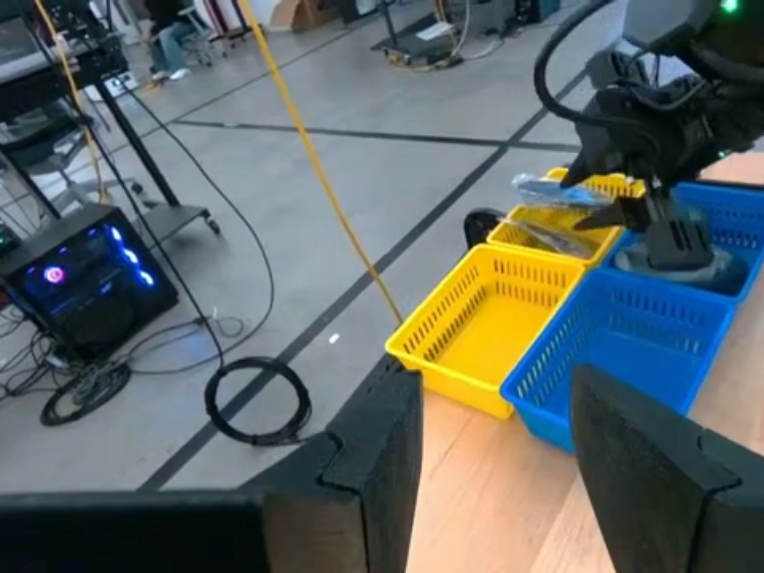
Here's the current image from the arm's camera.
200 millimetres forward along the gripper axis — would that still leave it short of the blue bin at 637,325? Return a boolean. true
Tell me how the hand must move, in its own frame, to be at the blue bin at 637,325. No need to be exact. right: 149 millimetres, then down: 117 millimetres, then forward: 297 millimetres
